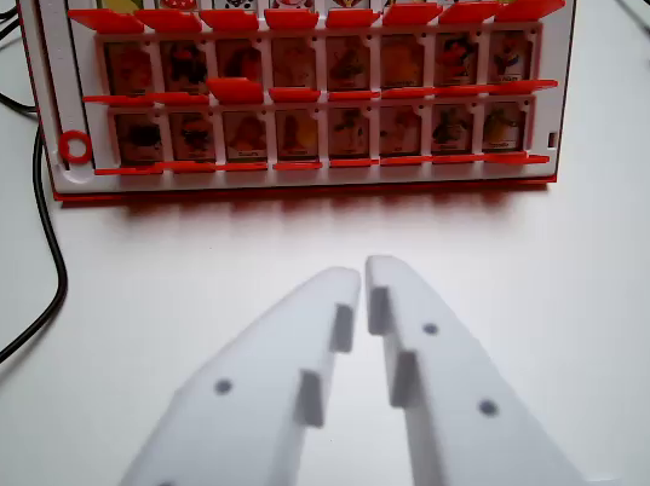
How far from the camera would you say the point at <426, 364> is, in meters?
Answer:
0.070 meters
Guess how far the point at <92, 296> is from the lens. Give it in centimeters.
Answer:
22.7 centimeters
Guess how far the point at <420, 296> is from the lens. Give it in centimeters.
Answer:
9.0 centimeters
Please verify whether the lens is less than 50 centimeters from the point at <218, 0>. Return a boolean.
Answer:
true
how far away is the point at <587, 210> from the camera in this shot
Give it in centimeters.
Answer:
25.8 centimeters
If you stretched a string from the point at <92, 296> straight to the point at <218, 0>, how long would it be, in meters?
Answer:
0.177 meters
